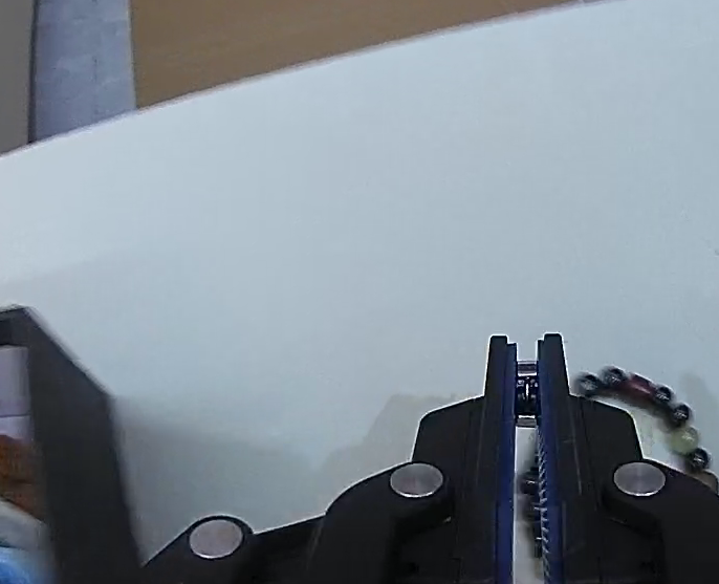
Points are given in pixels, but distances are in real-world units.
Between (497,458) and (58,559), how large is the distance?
85mm

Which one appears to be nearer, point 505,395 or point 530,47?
point 505,395

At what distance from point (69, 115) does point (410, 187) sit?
75.4 centimetres

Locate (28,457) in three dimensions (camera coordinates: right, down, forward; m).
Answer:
(-0.066, 0.034, 0.112)

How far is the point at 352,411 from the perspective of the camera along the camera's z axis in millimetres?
178

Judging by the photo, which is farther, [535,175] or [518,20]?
[518,20]

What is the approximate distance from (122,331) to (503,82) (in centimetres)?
16.2

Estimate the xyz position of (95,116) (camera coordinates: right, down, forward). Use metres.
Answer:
(-0.368, -0.217, 0.803)

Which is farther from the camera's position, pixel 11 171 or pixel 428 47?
pixel 428 47

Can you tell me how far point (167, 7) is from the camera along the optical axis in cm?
89.6

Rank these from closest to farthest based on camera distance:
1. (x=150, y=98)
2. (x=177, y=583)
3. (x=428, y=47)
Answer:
(x=177, y=583)
(x=428, y=47)
(x=150, y=98)

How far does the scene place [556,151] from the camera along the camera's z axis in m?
0.216

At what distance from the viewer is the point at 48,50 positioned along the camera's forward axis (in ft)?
2.818

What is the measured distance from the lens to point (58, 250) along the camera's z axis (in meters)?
0.198

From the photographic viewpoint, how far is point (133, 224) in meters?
0.202

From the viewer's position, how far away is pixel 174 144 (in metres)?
0.216

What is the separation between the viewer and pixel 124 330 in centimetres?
18.7

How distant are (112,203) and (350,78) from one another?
98 mm

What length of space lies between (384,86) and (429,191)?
4.9 cm

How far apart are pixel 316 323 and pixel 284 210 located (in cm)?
4.0

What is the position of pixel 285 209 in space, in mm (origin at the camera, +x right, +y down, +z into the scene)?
(-24, -26, 206)

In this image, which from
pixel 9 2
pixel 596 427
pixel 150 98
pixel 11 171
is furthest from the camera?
pixel 150 98

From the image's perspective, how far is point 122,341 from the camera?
7.30 inches
